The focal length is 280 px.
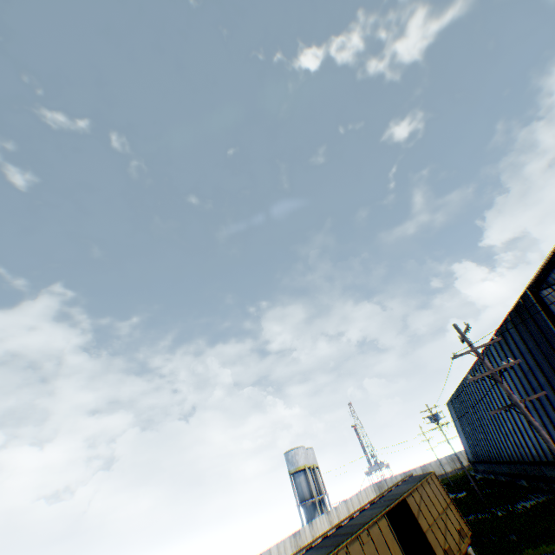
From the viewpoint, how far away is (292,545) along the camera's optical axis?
19.4 m

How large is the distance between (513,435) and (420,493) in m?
19.2

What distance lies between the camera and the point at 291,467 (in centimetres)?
4834

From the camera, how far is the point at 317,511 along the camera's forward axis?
146 feet

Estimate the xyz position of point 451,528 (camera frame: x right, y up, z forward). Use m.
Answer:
(9.79, -14.14, 15.62)

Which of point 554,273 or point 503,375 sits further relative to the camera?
point 503,375

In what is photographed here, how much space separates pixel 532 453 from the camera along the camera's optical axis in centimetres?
2452

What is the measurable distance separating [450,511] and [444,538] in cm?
257

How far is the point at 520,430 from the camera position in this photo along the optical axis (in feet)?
83.7

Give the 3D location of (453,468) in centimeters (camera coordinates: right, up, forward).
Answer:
(3987, -4341, 6300)

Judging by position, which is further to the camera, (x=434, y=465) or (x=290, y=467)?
(x=434, y=465)

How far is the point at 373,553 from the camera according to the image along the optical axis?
37.2 ft

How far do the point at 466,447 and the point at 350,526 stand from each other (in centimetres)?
5131

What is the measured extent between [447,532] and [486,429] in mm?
26952

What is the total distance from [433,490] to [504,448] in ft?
70.7

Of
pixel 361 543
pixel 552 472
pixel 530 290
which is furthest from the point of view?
pixel 552 472

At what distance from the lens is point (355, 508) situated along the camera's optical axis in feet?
133

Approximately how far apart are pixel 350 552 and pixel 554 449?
8.68m

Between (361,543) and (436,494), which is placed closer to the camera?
(361,543)

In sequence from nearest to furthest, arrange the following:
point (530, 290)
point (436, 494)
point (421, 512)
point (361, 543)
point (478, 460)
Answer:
point (361, 543), point (421, 512), point (436, 494), point (530, 290), point (478, 460)

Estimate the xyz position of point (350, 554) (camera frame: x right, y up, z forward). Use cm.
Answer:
(282, -1065, 1066)

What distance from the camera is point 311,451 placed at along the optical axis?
2143 inches

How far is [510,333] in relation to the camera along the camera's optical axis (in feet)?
73.7
